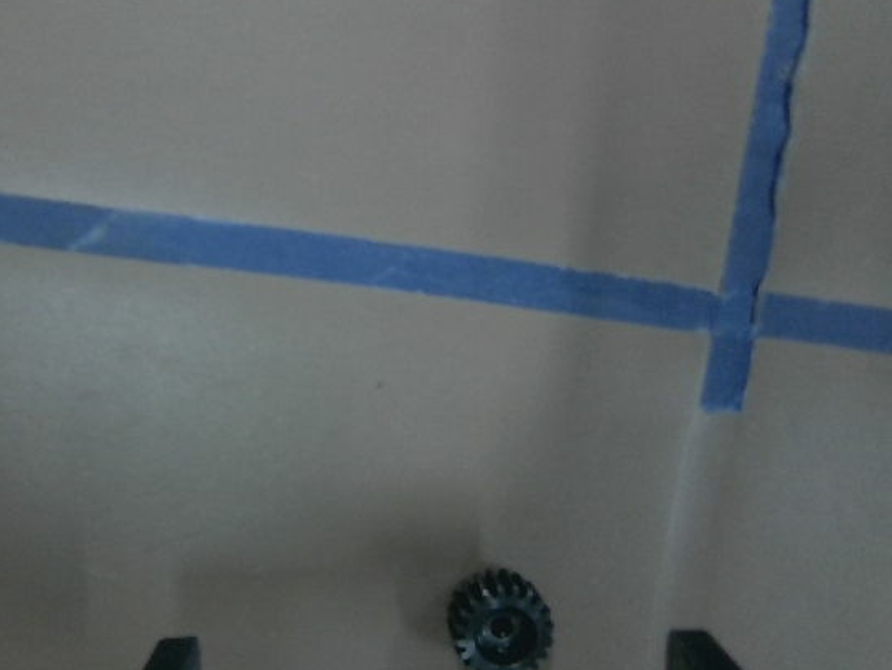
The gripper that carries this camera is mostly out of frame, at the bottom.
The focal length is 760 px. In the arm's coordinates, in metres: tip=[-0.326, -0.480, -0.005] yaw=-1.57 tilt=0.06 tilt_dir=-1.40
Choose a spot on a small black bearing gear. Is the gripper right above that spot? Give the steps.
Small black bearing gear: pixel (502, 627)
Going straight down, the gripper lands at: (427, 649)
Offset right in the image ≈ 0.015 m
Offset up in the image ≈ 0.005 m
Image right, in the arm's axes = (cos(yaw), sin(yaw)) = (cos(-1.57), sin(-1.57)) = (0.001, -1.000)
Image up, in the arm's axes = (-sin(yaw), cos(yaw)) = (1.000, 0.001)
Move = offset right × image right + offset up × image up = 0.015 × (0.001, -1.000) + 0.005 × (1.000, 0.001) = (0.005, -0.015) m
Target = tip + move = (-0.326, -0.480) + (0.005, -0.015) = (-0.321, -0.495) m
Length of the move = √(0.005² + (-0.015)²) = 0.016 m
Lined up (within 0.02 m)? 0.016 < 0.02, so yes
